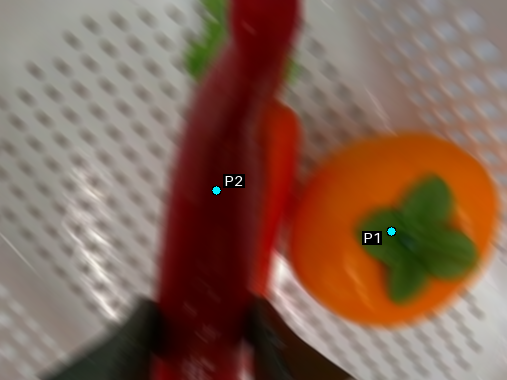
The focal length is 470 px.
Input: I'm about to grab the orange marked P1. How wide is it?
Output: Roughly 8.3 cm
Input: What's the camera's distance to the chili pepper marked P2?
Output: Roughly 11.7 cm
